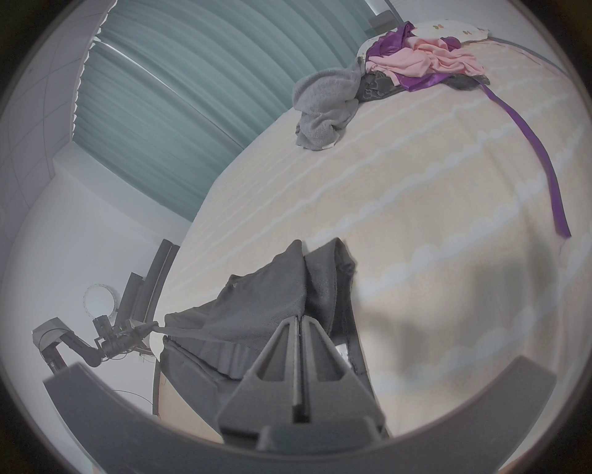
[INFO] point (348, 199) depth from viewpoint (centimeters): 18.9
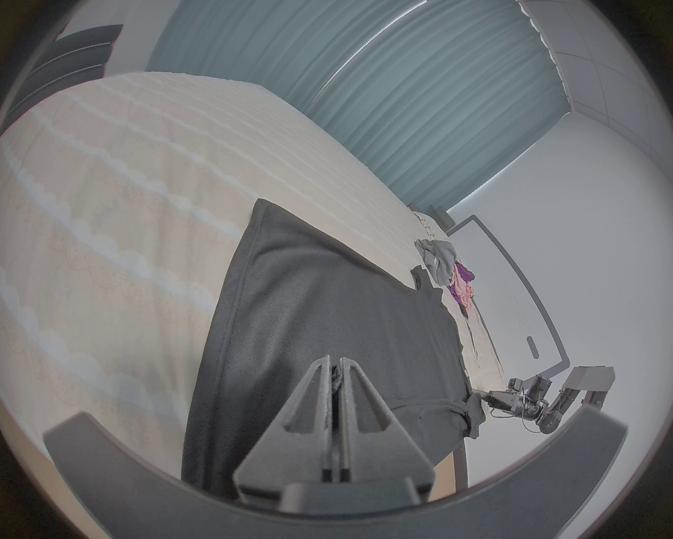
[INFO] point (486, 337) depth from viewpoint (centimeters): 97.1
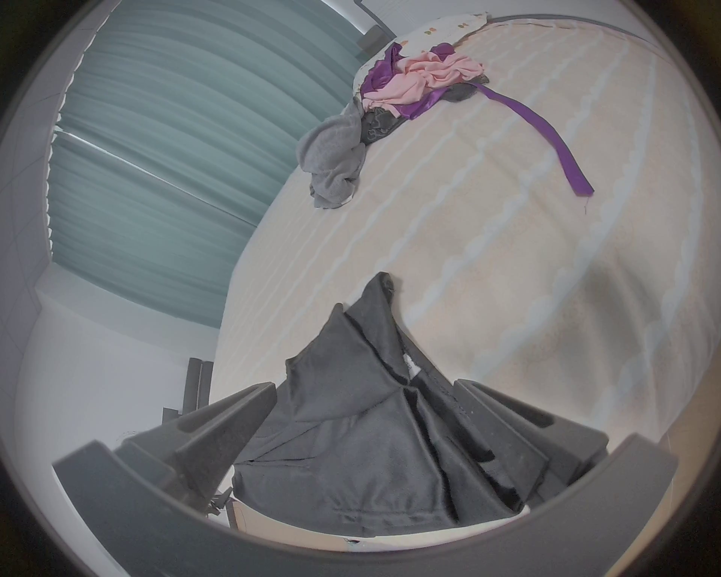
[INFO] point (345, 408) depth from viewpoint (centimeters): 19.0
